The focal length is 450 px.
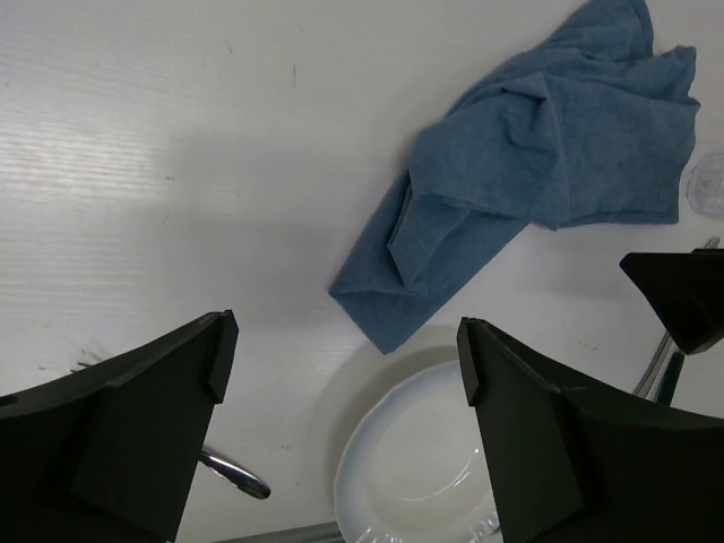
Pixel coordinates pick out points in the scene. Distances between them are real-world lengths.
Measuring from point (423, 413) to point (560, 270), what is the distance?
0.653 feet

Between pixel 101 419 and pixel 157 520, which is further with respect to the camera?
pixel 157 520

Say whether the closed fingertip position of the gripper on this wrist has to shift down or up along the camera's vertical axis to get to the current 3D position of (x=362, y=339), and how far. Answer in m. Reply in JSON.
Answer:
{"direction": "down", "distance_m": 0.039}

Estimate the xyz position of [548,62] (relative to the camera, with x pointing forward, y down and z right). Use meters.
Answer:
(0.370, -0.179, 0.156)

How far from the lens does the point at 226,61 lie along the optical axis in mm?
297

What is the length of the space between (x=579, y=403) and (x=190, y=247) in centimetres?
28.9

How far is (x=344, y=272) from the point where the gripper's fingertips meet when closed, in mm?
209

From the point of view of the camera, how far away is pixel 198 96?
0.296m

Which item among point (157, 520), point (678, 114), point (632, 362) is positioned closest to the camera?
point (157, 520)

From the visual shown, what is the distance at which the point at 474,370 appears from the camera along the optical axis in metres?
0.137

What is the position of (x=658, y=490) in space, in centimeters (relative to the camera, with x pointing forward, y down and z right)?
(5.5, 2.7, 3.7)

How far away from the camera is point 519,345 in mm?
114

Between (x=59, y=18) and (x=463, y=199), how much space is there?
28.2 centimetres

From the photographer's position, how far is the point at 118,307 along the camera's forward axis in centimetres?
30.5

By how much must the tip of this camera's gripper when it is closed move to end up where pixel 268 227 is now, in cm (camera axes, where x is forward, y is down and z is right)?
(18.2, -5.2, -6.4)

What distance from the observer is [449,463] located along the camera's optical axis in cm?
44.9

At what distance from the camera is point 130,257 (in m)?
0.301

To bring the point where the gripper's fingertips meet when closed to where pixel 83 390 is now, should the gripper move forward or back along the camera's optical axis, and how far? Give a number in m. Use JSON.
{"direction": "back", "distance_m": 0.067}

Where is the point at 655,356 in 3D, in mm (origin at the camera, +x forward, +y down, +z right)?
(537, 99, 358)

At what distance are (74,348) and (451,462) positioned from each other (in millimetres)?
353

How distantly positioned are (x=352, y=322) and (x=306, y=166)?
0.436ft

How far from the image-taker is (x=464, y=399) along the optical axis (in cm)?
43.8

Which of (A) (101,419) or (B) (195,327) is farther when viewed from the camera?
(B) (195,327)

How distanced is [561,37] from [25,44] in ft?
1.307

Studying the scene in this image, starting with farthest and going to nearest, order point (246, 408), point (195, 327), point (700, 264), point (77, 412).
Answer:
1. point (246, 408)
2. point (700, 264)
3. point (195, 327)
4. point (77, 412)

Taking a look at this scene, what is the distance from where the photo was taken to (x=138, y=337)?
0.315 m

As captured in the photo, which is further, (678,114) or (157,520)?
(678,114)
